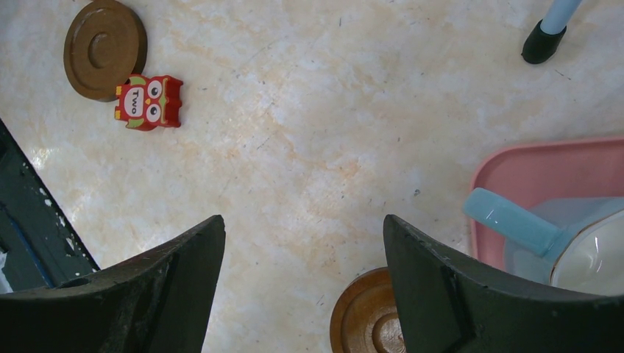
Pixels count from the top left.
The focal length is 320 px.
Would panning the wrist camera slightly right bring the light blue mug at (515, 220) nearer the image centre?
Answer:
yes
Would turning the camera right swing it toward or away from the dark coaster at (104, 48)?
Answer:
away from
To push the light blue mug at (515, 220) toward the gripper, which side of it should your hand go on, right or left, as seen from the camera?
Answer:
right
